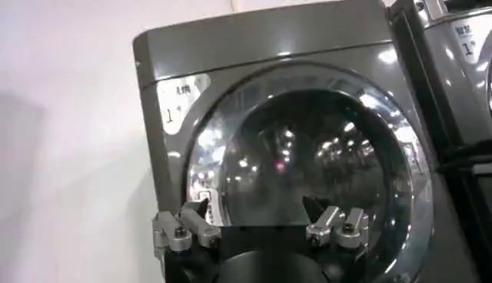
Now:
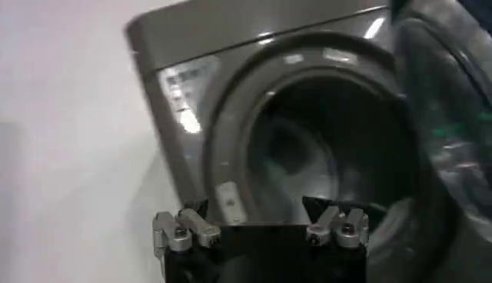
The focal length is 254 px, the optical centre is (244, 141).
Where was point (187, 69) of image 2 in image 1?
[180, 84]
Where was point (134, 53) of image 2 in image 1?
[137, 63]
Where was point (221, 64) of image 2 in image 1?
[211, 83]
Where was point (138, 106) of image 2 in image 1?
hidden
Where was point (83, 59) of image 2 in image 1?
[107, 57]
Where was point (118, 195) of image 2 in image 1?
[121, 187]
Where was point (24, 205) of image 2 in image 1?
[39, 185]
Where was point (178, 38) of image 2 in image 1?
[177, 55]
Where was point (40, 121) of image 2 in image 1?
[62, 110]
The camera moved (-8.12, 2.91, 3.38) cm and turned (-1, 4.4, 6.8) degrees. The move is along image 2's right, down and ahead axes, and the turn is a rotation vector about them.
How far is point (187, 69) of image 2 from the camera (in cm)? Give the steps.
Same point in image 1: (180, 84)
Lens distortion: small
Without the rotation = (180, 84) rotated by (1, -4.4, -6.8) degrees = (152, 87)
Parallax in x = 152 - 187 = -35 px
Pixels from centre = 152 - 244 = -92 px
Depth = (focal length * move right - pixels from centre * move ahead) / parallax = (254 * (-8.12) - (-92) * 3.38) / (-35) = (-2062.48 - (-310.96)) / (-35) = -1751.52 / (-35) = 50.0 cm
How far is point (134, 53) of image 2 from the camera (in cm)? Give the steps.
Same point in image 1: (137, 63)
Lens distortion: small
Without the rotation = (137, 63) rotated by (1, -4.4, -6.8) degrees = (103, 70)
Parallax in x = 103 - 134 = -31 px
Pixels from centre = 103 - 244 = -141 px
Depth = (focal length * move right - pixels from centre * move ahead) / parallax = (254 * (-8.12) - (-141) * 3.38) / (-31) = (-2062.48 - (-476.58)) / (-31) = -1585.9 / (-31) = 51.2 cm
